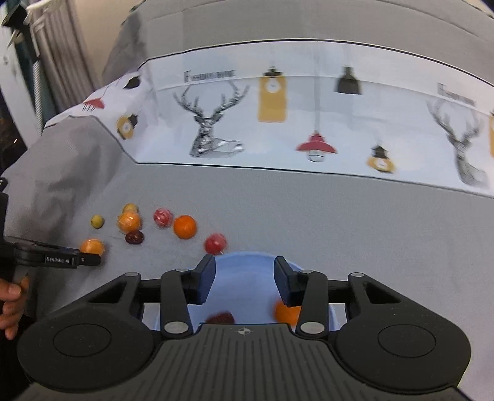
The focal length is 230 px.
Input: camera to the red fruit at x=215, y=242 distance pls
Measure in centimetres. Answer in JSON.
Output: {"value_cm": 31.3}
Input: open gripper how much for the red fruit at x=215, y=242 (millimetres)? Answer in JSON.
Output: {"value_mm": 34}
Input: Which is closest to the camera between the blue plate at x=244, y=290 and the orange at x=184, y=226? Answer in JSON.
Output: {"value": "blue plate"}
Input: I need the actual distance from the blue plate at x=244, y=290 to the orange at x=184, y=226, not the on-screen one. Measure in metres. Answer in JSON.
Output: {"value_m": 0.133}
